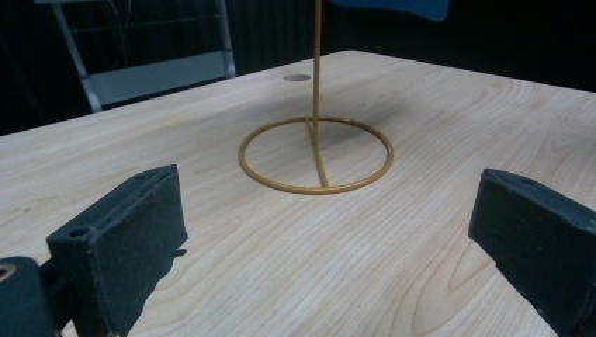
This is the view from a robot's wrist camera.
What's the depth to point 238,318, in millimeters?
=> 168 millimeters
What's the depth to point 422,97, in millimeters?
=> 454 millimeters
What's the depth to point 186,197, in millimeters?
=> 262 millimeters
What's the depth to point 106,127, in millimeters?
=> 393 millimeters
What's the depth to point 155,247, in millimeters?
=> 76 millimeters
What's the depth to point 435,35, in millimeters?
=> 1260 millimeters
